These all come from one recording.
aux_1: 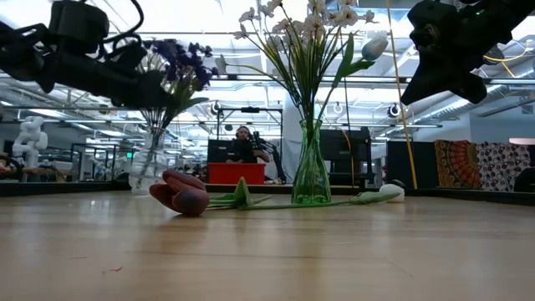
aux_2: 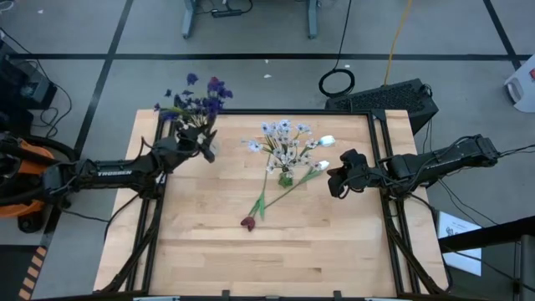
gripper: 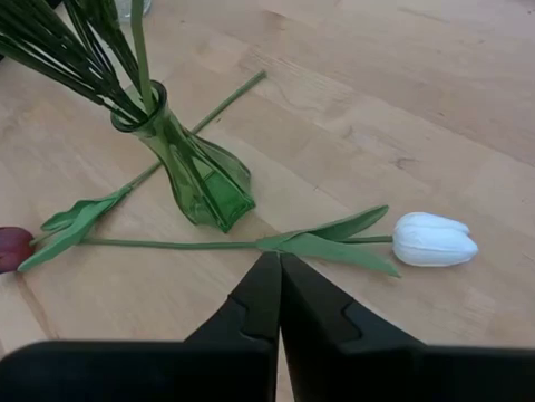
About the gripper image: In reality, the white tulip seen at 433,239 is 3.2 centimeters wide.
